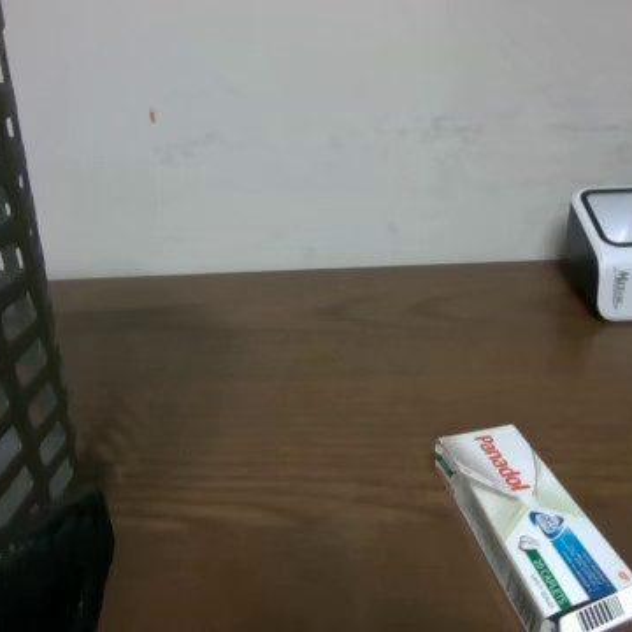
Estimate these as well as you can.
Prompt: To center the box at 536,525 on the gripper's axis, what sideways and vertical motion is required? A rough figure will do. Spell it out.
Response: right by seventy-eight millimetres; down by one hundred forty-three millimetres

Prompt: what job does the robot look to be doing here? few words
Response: probably picking up a medicine box

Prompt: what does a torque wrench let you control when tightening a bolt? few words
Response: the tightening torque applied

Prompt: Moving forward 200 millimetres along where it's aimed, does the hand stay short of the box at 536,525?
Response: no

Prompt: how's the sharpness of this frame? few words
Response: slightly soft, but large text readable

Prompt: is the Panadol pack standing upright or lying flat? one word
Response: flat

